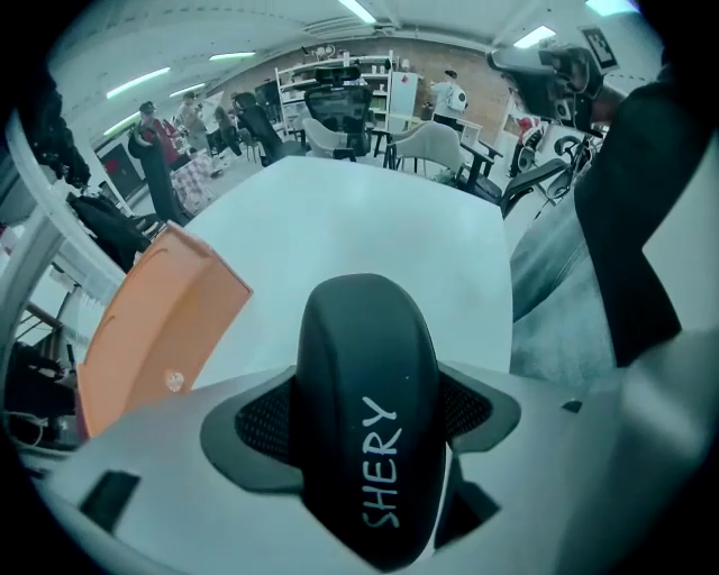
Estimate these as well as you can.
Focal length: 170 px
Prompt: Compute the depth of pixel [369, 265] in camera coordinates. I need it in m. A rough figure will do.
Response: 0.21 m

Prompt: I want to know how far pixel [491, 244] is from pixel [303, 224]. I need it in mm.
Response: 305 mm

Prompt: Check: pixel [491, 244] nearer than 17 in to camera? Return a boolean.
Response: true

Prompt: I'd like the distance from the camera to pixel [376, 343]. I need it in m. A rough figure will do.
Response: 0.08 m

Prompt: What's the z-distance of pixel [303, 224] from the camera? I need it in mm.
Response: 252 mm

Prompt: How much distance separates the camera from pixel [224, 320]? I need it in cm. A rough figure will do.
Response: 16 cm

